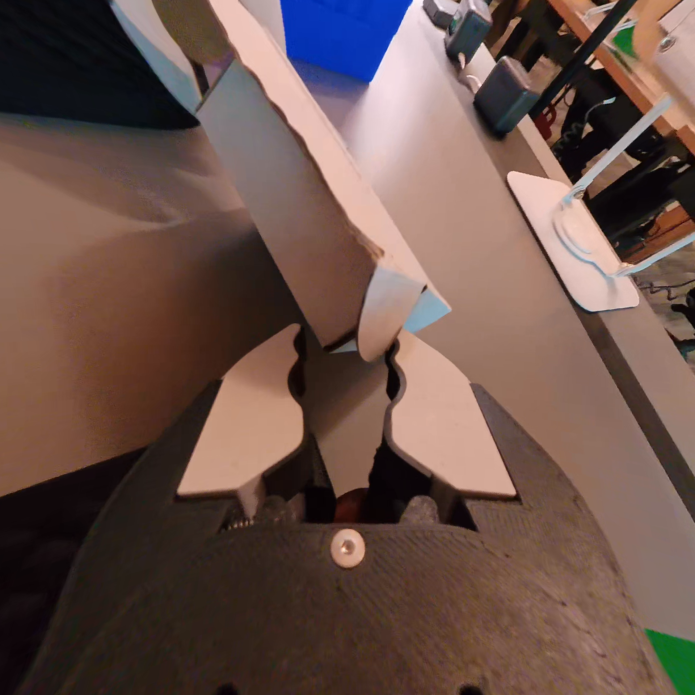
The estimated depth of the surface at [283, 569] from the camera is 4.7 centimeters.
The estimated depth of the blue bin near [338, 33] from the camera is 31.0 centimeters.
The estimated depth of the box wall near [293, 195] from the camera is 11.1 centimeters.
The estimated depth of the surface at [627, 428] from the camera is 29.8 centimeters.
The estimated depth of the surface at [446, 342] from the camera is 25.2 centimeters.
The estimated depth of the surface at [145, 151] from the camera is 21.1 centimeters.
